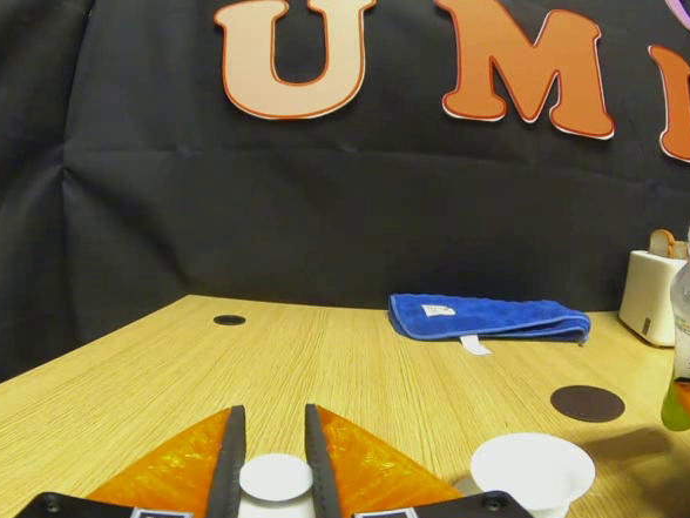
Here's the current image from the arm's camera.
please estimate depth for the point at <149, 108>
25.3 inches
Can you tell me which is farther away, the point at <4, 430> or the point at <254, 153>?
the point at <254, 153>
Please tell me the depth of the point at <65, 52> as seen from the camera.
19.6 inches
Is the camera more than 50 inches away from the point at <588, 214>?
no
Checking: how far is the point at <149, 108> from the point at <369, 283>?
23.9 inches
